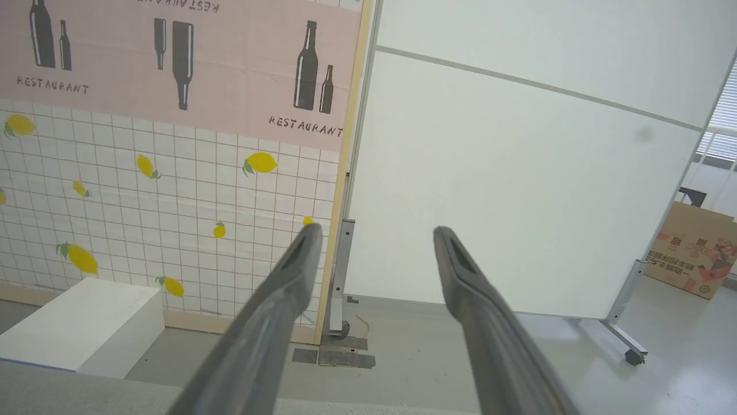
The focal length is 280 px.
What distance separates the surface at (138, 389) from the surface at (269, 113)?
558 millimetres
Can you see whether the surface at (277, 291) or the white partition at (517, 172) is farther from the camera?
the white partition at (517, 172)
Tell me how far into the scene the surface at (63, 91) sits, measured from the camera.
621 millimetres
What's the z-distance of the surface at (625, 332) from the camera?
1049 millimetres
